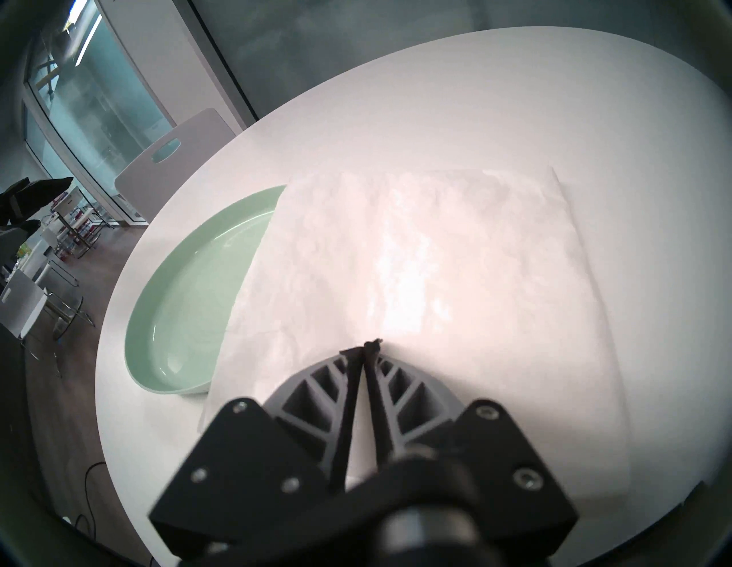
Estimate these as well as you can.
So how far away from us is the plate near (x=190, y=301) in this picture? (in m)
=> 0.218 m
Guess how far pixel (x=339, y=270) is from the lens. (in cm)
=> 16.3 cm
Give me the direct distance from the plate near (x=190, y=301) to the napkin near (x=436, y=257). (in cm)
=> 19.6 cm
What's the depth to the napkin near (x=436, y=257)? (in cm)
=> 14.9 cm
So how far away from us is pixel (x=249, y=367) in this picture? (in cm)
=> 13.9 cm
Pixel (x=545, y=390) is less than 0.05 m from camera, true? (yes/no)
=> no
